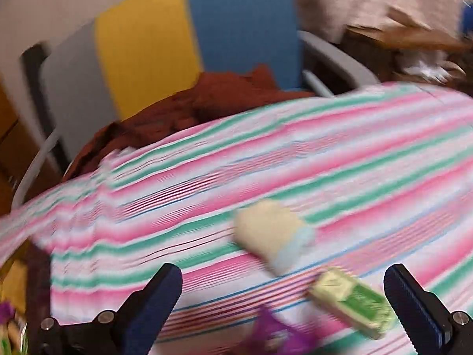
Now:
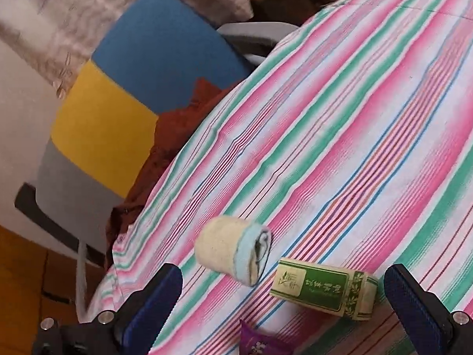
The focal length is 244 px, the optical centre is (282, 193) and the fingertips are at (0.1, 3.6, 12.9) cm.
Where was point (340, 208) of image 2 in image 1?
[380, 248]
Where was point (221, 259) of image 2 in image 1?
[267, 240]
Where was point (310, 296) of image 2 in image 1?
[350, 304]
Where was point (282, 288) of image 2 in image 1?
[326, 289]
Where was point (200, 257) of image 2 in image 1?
[240, 228]
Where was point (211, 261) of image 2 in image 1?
[252, 236]
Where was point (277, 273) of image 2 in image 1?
[324, 275]
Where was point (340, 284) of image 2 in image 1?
[381, 301]
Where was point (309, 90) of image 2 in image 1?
[377, 144]
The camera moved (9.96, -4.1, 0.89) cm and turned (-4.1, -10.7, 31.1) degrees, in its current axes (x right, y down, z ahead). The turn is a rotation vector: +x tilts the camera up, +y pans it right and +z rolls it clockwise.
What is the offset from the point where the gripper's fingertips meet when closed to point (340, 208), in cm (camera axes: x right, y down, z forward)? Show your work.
Match in image 1: (380, 248)
Lens distortion: too large to triangulate
Depth ≈ 19.8 cm
Right of the camera ≈ 4.9 cm
Down from the camera ≈ 1.3 cm
From the fingertips = (right, down, depth) − fingertips = (4.9, 1.3, 19.8) − (0.1, 3.6, 12.9) = (4.8, -2.3, 6.9) cm
Between the fingers? no
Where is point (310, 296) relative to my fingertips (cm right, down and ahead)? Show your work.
Match in image 1: (350, 304)
Lens distortion: too large to triangulate
Depth ≈ 15.1 cm
Right of the camera ≈ 1.9 cm
Down from the camera ≈ 6.8 cm
From the fingertips = (right, down, depth) − fingertips = (1.9, 6.8, 15.1) − (0.1, 3.6, 12.9) = (1.8, 3.2, 2.2) cm
Between the fingers? no
